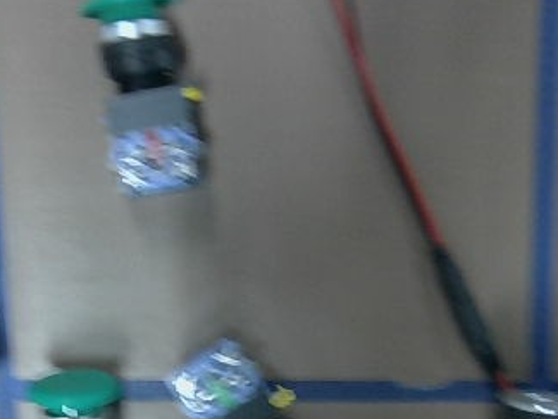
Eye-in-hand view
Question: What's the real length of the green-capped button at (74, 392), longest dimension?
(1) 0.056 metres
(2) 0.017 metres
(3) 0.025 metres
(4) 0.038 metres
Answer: 4

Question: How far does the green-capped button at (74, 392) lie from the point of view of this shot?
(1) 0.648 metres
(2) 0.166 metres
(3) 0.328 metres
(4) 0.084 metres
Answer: 3

